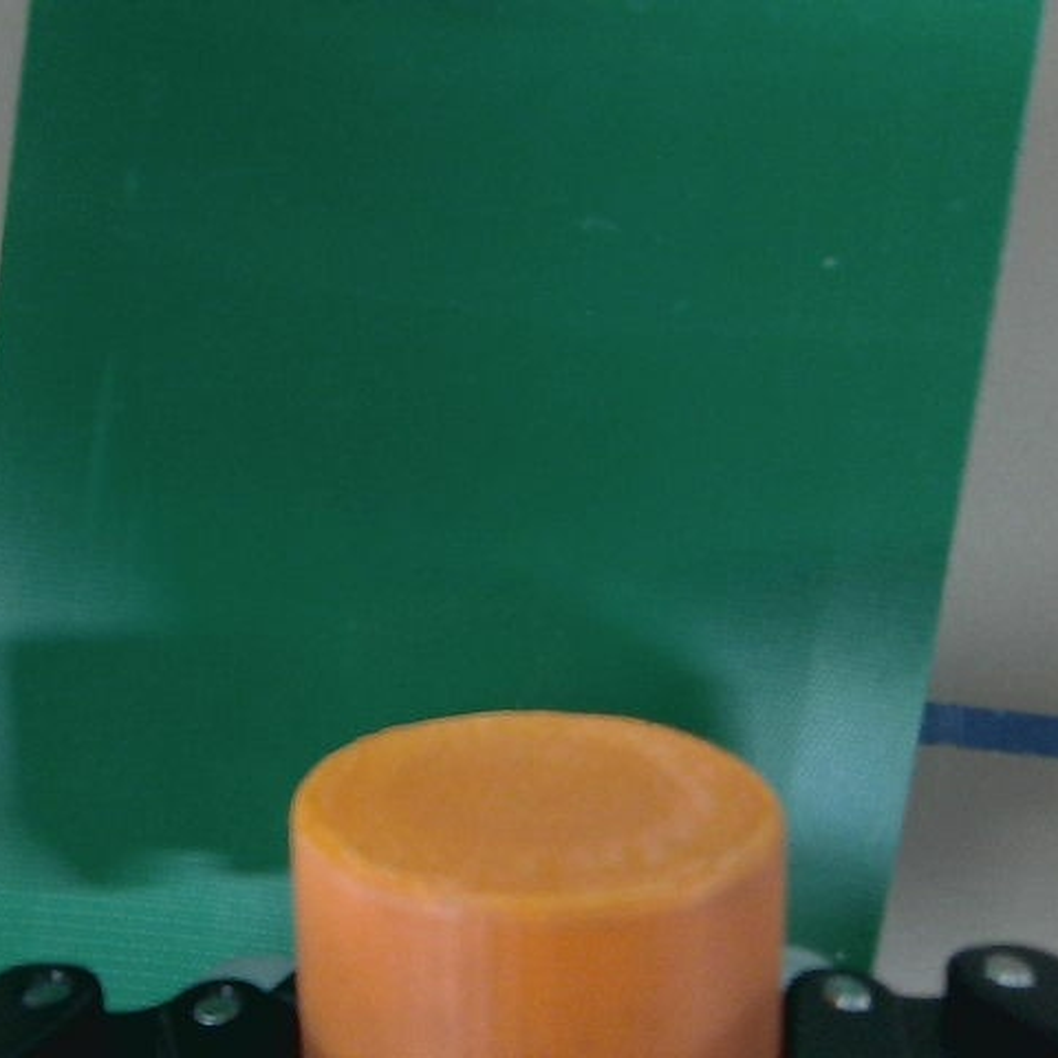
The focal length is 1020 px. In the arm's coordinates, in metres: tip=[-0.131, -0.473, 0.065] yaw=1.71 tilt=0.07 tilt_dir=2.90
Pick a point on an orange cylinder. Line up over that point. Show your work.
Orange cylinder: at (525, 882)
Spot straight below the gripper: (494, 894)
Error right in the picture ≈ -0.001 m
Error up in the picture ≈ 0.023 m
Picture right, in the arm's axes = (cos(yaw), sin(yaw)) = (cos(1.71), sin(1.71)) = (-0.139, 0.990)
Picture up, in the arm's axes = (-sin(yaw), cos(yaw)) = (-0.990, -0.139)
Move = error right × picture right + error up × picture up = -0.001 × (-0.139, 0.990) + 0.023 × (-0.990, -0.139) = (-0.023, -0.004) m
Target = tip + move = (-0.131, -0.473) + (-0.023, -0.004) = (-0.154, -0.477) m
Length of the move = √((-0.023)² + (-0.004)²) = 0.023 m
Already lined up (within 0.02 m)? 0.023 ≥ 0.02, so no
